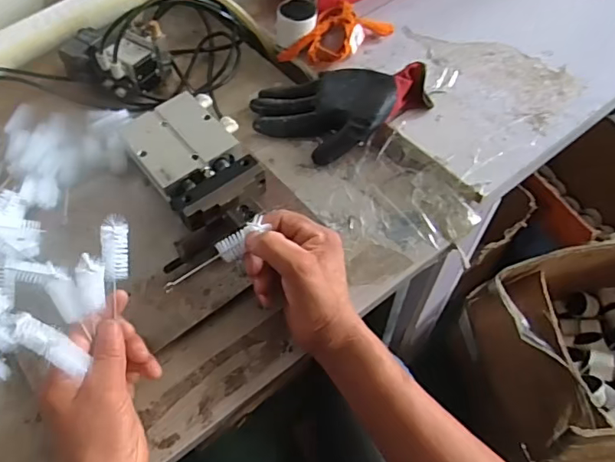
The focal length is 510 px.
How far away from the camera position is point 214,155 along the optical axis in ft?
1.773

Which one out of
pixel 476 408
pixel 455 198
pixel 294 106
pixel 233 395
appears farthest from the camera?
pixel 476 408

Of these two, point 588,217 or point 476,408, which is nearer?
point 476,408

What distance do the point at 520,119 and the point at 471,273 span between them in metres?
0.534

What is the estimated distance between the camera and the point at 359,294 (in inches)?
19.64

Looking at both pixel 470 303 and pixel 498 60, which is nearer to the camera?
pixel 498 60

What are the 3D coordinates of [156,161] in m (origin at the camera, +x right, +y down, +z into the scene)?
(-0.163, -0.075, 0.532)

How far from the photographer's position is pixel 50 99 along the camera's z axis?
70.4 centimetres

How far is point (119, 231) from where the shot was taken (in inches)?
14.93

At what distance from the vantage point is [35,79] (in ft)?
2.181

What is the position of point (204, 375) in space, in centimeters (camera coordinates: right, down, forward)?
(-9.4, 13.1, 45.5)

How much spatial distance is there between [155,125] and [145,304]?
0.207 meters

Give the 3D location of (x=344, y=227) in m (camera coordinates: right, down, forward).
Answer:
(0.037, -0.003, 0.543)

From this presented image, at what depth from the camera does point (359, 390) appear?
1.362ft

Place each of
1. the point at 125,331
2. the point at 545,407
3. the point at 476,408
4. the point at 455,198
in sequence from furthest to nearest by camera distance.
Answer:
the point at 476,408, the point at 545,407, the point at 455,198, the point at 125,331

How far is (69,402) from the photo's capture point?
13.94 inches

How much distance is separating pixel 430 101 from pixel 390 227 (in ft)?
0.576

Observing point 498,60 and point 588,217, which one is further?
point 588,217

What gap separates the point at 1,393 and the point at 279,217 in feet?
0.992

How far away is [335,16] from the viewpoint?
67.5cm

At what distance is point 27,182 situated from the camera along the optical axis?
0.531m

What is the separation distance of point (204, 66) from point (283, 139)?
0.178m

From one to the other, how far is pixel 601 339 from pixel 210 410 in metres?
0.949
